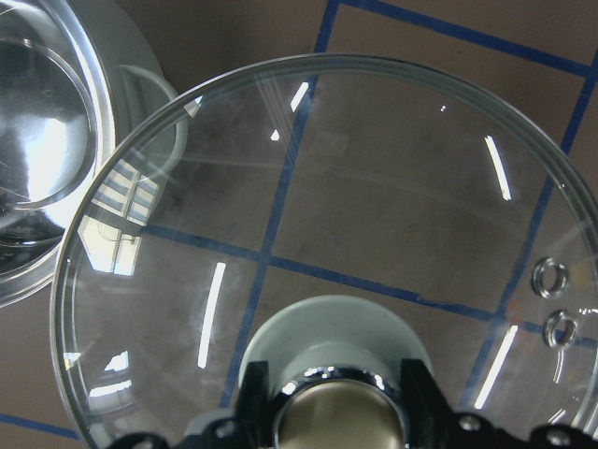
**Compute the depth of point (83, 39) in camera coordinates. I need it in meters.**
0.239m

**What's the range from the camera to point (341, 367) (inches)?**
5.1in

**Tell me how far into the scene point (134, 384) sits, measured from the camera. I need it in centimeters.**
21.6cm

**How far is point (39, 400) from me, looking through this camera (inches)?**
17.2in

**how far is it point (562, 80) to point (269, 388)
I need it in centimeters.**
37.7cm

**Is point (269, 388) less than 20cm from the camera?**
Yes

